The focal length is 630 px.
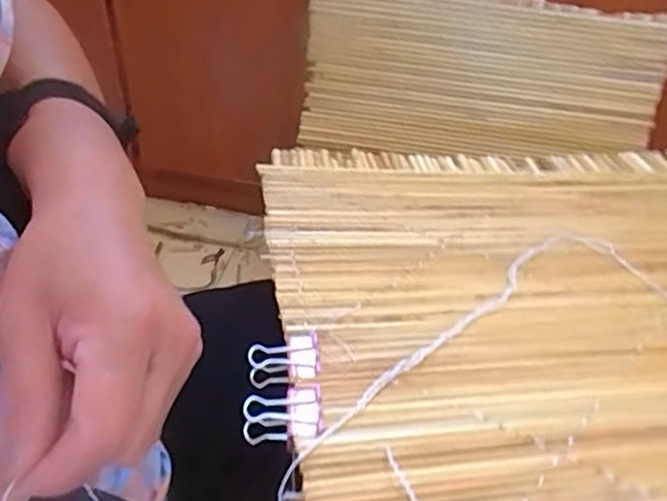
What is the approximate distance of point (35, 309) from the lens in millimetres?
231

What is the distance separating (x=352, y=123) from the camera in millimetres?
848

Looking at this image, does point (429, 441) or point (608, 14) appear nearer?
point (429, 441)

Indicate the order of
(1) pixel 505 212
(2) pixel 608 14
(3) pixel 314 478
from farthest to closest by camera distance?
1. (2) pixel 608 14
2. (1) pixel 505 212
3. (3) pixel 314 478

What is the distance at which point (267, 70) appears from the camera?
89.3cm

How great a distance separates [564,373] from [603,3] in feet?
2.051

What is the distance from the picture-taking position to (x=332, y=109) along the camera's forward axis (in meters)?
0.847

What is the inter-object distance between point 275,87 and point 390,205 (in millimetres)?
527

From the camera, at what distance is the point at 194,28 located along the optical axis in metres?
0.904

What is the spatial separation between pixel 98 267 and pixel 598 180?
1.273 feet

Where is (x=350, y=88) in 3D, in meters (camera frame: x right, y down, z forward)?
(0.022, -0.215, 0.832)

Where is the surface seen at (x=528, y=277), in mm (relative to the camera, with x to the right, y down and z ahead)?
(118, 16, 379)

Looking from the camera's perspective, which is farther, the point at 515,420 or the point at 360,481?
the point at 515,420

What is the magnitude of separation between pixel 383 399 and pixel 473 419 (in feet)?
0.139

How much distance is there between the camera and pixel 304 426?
0.915 ft

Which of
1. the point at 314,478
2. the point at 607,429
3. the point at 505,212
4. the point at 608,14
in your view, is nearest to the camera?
the point at 314,478

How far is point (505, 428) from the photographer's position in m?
0.286

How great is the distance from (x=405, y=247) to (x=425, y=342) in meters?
0.081

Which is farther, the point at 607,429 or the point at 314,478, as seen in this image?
the point at 607,429

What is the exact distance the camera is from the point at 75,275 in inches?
9.21

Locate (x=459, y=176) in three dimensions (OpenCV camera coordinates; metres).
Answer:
(0.095, -0.056, 0.473)

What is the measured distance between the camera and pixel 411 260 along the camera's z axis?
1.255ft

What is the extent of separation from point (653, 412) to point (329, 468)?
0.529 ft
